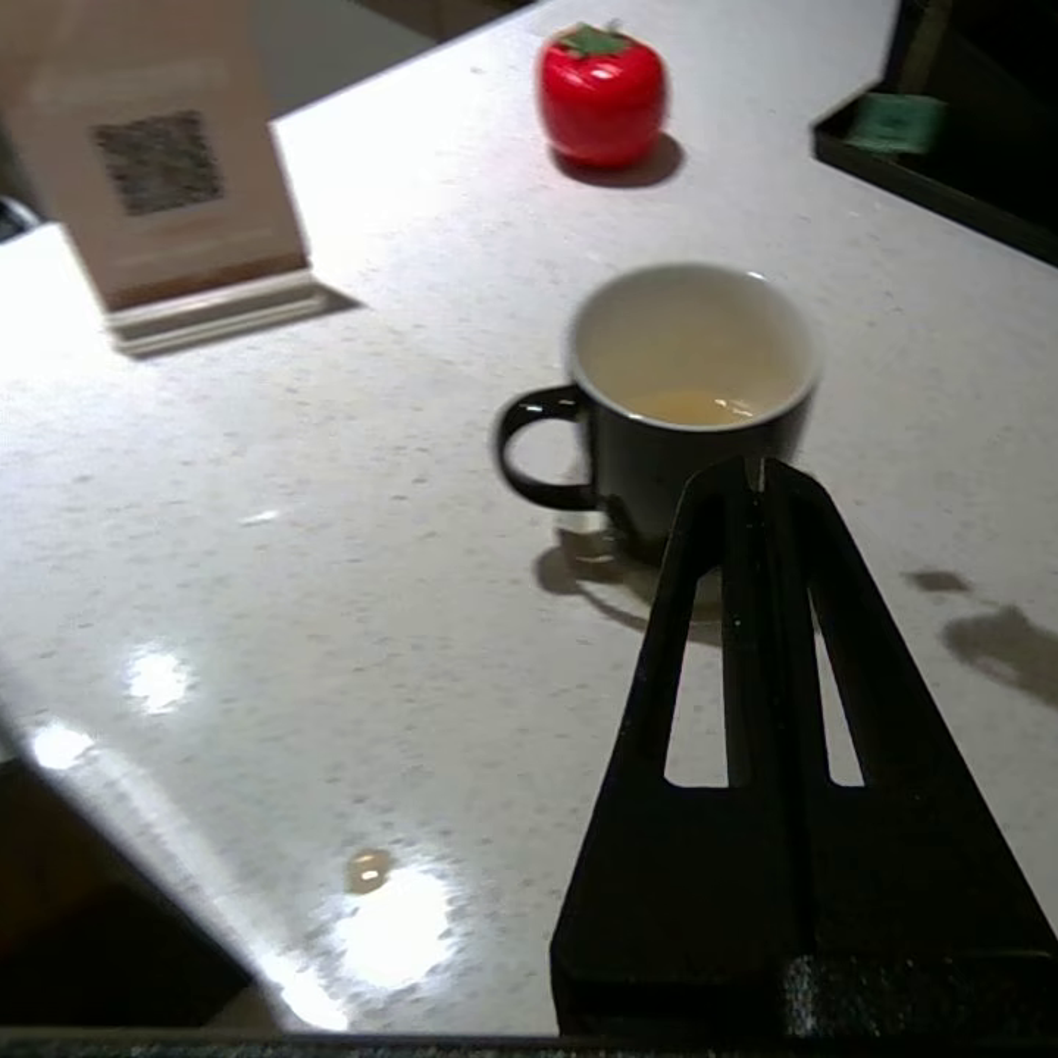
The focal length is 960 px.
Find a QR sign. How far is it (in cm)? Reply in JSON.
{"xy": [157, 152], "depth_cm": 42.3}
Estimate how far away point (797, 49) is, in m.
0.686
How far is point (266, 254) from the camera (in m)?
0.480
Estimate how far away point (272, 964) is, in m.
0.298
